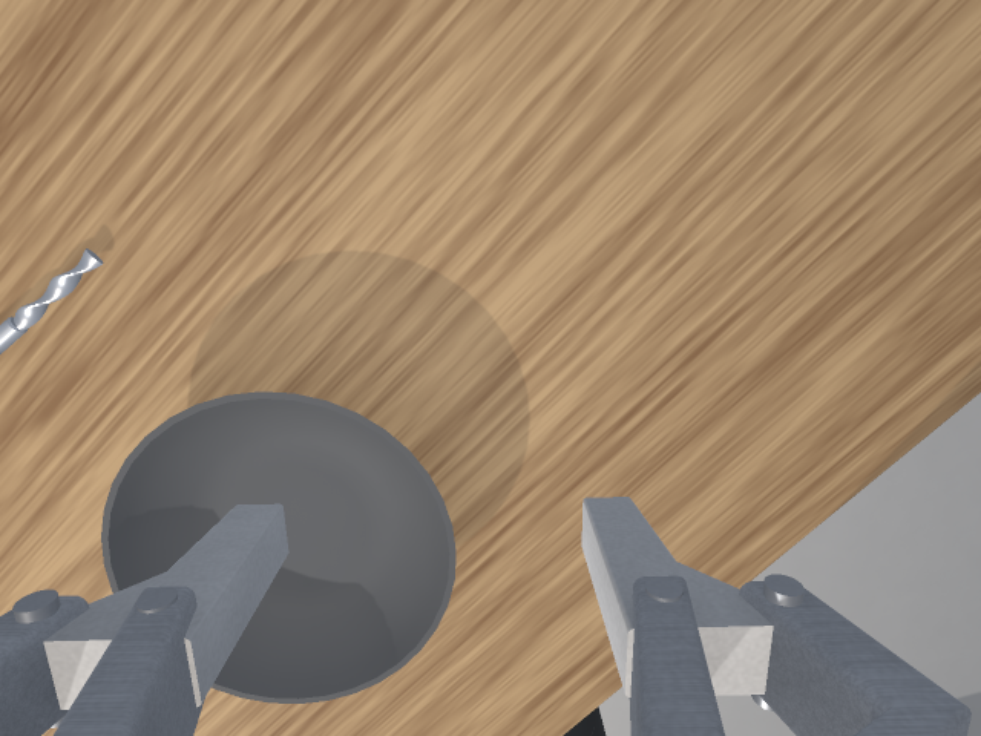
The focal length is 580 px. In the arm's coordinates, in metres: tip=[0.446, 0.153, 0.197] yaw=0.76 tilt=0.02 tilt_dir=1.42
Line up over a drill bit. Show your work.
Drill bit: pixel (40, 305)
Spot straight below the gripper: (458, 340)
Offset right in the picture ~ -0.178 m
Offset up in the picture ~ 0.022 m
Picture right, in the arm's axes = (cos(yaw), sin(yaw)) = (cos(0.76), sin(0.76)) = (0.725, 0.689)
Picture up, in the arm's axes = (-sin(yaw), cos(yaw)) = (-0.689, 0.725)
Move = offset right * picture right + offset up * picture up = -0.178 * (0.725, 0.689) + 0.022 * (-0.689, 0.725) = (-0.144, -0.107) m
New position = tip + move = (0.446, 0.153) + (-0.144, -0.107) = (0.302, 0.046) m
Length of the move = sqrt((-0.144)**2 + (-0.107)**2) = 0.179 m
Lined up before moving (within 0.02 m)? 0.179 >= 0.02, so no
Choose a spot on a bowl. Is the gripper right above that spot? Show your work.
Bowl: pixel (341, 537)
Spot straight below the gripper: (458, 340)
Offset right in the picture ~ -0.061 m
Offset up in the picture ~ -0.096 m
Picture right, in the arm's axes = (cos(yaw), sin(yaw)) = (cos(0.76), sin(0.76)) = (0.725, 0.689)
Picture up, in the arm's axes = (-sin(yaw), cos(yaw)) = (-0.689, 0.725)
Move = offset right * picture right + offset up * picture up = -0.061 * (0.725, 0.689) + (-0.096) * (-0.689, 0.725) = (0.022, -0.112) m
New position = tip + move = (0.446, 0.153) + (0.022, -0.112) = (0.468, 0.041) m
Length of the move = sqrt(0.022**2 + (-0.112)**2) = 0.114 m
Lined up (within 0.02 m)? 0.114 >= 0.02, so no
